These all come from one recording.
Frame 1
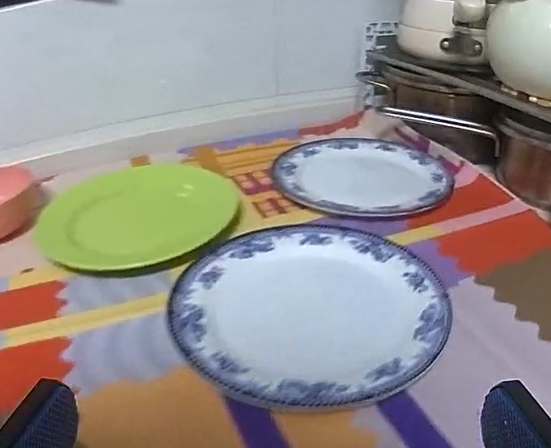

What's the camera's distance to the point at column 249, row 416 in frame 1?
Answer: 28.6cm
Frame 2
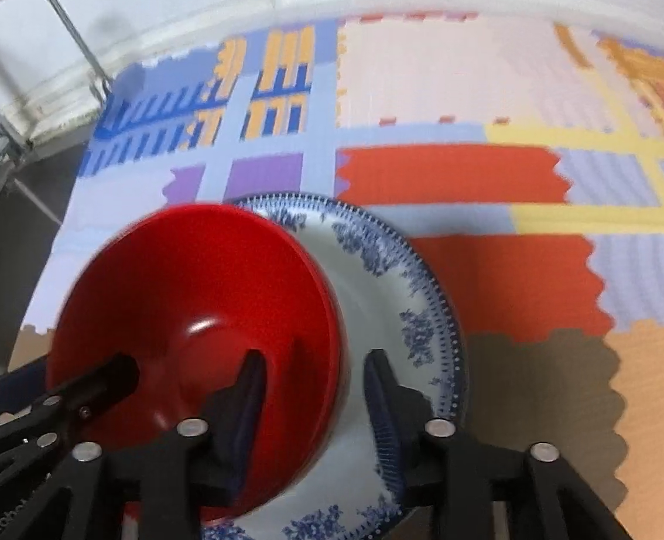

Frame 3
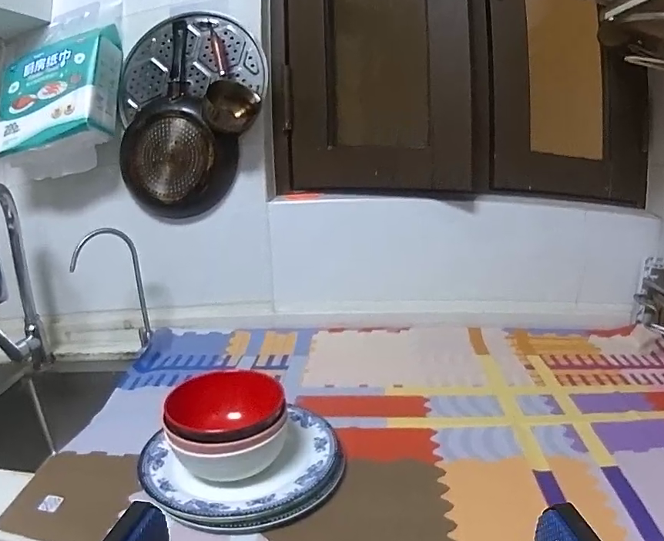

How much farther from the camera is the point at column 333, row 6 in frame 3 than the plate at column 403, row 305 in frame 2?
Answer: 60.6cm
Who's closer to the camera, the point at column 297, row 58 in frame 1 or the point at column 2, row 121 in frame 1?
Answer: the point at column 2, row 121 in frame 1
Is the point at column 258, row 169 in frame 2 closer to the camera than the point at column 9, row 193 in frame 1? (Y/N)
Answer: Y
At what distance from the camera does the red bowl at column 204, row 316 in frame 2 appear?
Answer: 15.8cm
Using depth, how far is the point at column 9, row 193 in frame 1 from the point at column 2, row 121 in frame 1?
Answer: 10.6cm
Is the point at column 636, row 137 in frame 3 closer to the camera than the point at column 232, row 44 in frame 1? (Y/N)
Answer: N
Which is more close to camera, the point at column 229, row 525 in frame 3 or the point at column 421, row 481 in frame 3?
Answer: the point at column 229, row 525 in frame 3
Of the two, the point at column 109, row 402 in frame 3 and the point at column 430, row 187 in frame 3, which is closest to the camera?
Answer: the point at column 109, row 402 in frame 3
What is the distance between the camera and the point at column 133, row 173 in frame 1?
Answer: 56.9cm
